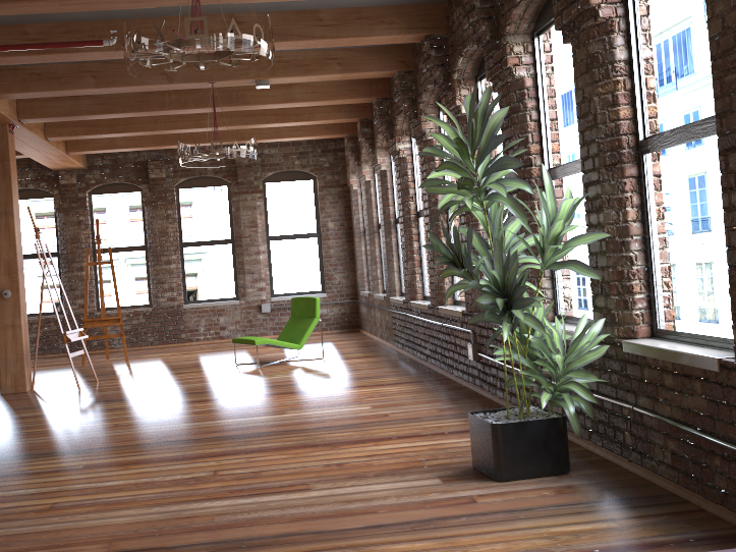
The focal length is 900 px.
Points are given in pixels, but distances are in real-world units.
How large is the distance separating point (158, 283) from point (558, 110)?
1031cm

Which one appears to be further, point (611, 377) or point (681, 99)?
point (611, 377)

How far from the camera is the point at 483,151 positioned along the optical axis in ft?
15.7

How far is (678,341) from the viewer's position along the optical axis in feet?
15.0

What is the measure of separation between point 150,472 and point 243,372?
5.03m

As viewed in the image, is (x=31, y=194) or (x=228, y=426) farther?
(x=31, y=194)

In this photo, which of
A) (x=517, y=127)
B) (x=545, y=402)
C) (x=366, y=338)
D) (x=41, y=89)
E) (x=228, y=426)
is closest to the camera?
(x=545, y=402)

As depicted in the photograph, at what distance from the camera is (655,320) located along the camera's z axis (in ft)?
15.9

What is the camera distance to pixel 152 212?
15.1 metres

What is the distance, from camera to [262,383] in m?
9.48

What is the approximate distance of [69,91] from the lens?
883 cm

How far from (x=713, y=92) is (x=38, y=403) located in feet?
24.5

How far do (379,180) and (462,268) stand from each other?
7.46m

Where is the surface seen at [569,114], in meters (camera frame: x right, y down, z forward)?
(1.29, -1.04, 5.85)

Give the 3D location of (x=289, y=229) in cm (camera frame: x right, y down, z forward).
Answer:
(-136, -80, 1558)

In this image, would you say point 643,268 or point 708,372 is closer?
point 708,372

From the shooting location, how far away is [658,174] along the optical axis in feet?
15.4

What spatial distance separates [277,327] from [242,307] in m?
0.69

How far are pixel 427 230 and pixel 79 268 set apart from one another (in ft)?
25.1

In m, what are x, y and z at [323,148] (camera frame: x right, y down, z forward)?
(-0.77, -2.20, 15.43)

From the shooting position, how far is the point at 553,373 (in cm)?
492

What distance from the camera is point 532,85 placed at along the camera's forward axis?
629 cm

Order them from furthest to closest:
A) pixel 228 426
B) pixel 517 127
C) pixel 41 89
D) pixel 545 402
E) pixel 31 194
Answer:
pixel 31 194 > pixel 41 89 > pixel 228 426 > pixel 517 127 > pixel 545 402
